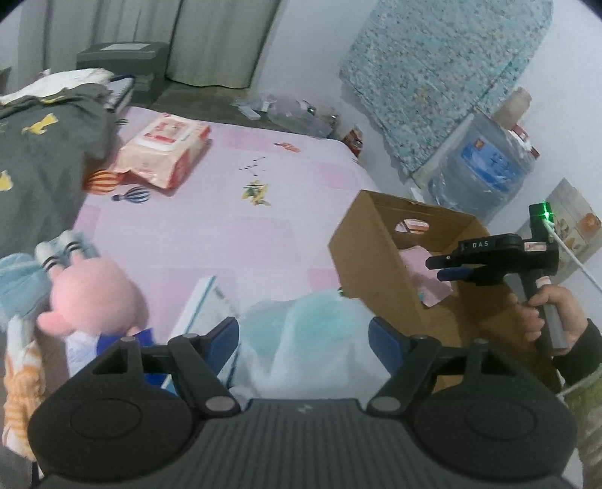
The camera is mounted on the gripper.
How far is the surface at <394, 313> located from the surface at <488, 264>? 147 millimeters.
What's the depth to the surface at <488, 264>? 306 millimeters.
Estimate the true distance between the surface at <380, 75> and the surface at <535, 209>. 1515 millimeters.
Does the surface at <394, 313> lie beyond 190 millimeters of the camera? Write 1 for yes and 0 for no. 1
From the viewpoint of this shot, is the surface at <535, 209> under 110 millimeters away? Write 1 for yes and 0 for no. 0
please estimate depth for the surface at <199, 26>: 1444 millimeters.
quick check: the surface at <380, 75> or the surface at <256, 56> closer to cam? The surface at <380, 75>.
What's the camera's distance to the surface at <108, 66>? 1045 millimeters.
